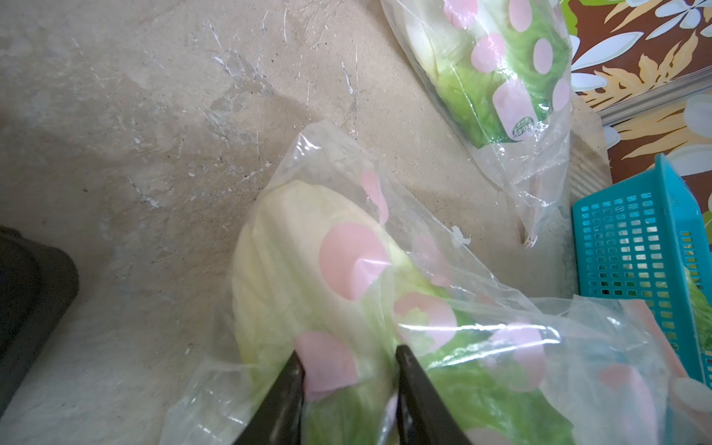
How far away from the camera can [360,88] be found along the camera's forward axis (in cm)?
21.3

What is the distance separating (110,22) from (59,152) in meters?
0.071

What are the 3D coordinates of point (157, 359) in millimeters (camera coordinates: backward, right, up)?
(-121, -96, -64)

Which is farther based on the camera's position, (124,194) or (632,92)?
(632,92)

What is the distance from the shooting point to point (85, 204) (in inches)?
4.57

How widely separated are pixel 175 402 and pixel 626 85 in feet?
2.918

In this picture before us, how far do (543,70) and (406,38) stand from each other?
0.121m

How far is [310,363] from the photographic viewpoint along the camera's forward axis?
77 mm

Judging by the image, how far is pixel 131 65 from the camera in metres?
0.133

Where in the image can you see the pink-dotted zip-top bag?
(443, 292)

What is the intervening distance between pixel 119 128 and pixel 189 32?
0.230 feet

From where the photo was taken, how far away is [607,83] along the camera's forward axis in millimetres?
547

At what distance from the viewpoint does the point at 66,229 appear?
112mm

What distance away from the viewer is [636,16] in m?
0.411

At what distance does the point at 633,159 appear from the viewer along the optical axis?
0.592 meters

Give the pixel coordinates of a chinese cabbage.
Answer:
(284, 262)

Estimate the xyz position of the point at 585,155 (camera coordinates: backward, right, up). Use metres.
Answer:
(-0.481, 0.446, 0.117)

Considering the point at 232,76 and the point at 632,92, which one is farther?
the point at 632,92

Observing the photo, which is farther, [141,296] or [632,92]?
[632,92]
